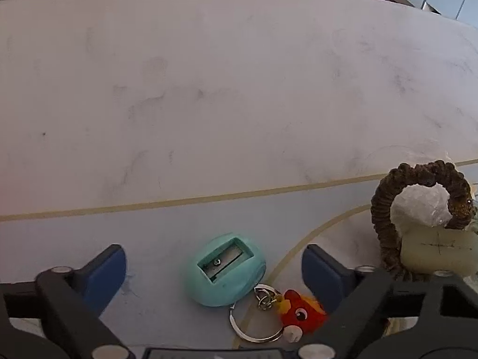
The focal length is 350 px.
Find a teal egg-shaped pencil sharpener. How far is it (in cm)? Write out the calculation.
Position in the image: (229, 265)
Endpoints: (195, 301), (253, 243)
Span in pixels = sqrt((253 - 195)^2 + (301 - 243)^2) = 82 px
Actual span: about 3.7 cm
Distance from the camera = focal length * actual span / span in pixels = 350 * 3.7 / 82 = 15.8 cm
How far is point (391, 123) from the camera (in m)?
0.253
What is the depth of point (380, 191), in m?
0.172
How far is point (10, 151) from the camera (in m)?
0.206
